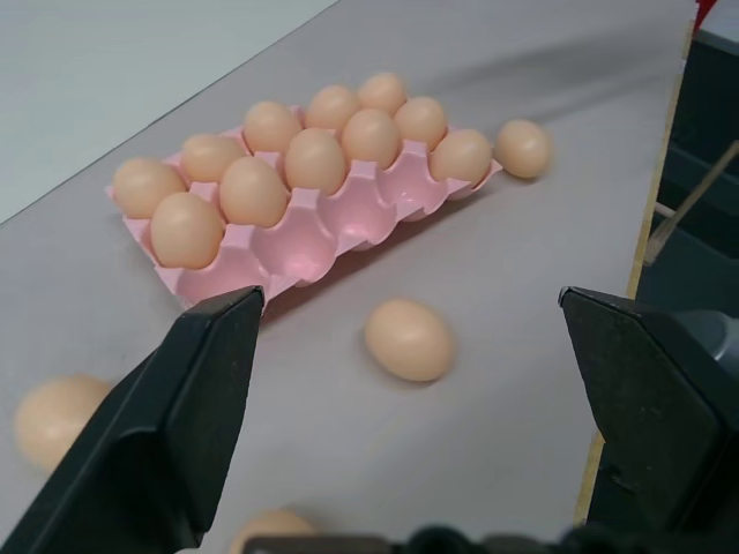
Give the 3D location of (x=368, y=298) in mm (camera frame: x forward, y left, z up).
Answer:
(265, 0, -11)

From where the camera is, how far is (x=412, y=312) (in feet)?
0.732

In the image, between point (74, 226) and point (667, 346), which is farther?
point (74, 226)

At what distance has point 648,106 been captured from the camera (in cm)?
41.2

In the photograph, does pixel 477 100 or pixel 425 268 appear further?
pixel 477 100

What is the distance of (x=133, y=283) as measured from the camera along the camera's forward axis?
0.871 ft

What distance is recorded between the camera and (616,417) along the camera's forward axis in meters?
0.082

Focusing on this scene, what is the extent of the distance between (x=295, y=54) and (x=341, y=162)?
0.221 m

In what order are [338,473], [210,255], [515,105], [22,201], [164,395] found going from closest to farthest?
1. [164,395]
2. [338,473]
3. [210,255]
4. [22,201]
5. [515,105]

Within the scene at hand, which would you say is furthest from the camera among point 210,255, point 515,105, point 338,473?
point 515,105

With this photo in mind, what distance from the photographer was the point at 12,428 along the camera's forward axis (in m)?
0.211

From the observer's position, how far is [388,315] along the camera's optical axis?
0.223 metres

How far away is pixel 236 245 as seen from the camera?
0.812 ft

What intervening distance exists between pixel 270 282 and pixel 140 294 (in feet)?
0.271

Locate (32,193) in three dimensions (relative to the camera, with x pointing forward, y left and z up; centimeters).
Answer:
(30.8, 23.1, 5.9)

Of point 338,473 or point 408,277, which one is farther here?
point 408,277

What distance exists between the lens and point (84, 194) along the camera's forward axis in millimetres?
309

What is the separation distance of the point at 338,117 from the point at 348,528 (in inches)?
9.82

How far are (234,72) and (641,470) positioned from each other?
0.439 meters

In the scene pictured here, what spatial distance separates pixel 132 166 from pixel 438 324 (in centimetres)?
19.8

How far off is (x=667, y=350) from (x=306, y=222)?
217 millimetres

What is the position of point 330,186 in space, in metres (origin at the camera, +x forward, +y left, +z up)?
(0.278, 0.024, 0.057)

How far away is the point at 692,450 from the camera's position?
6.3 cm
